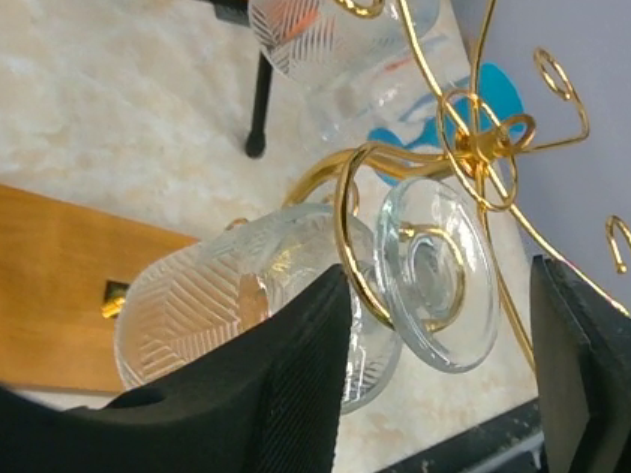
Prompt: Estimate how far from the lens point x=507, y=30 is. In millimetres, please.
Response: Approximately 1009 millimetres.

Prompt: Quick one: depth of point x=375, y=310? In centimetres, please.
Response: Depth: 16.7 centimetres.

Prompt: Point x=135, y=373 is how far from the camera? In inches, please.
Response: Roughly 8.5 inches from the viewpoint.

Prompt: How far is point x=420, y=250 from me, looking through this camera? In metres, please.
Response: 0.178 metres from the camera.

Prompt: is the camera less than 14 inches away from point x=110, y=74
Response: no

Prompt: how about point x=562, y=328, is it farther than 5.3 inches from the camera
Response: no

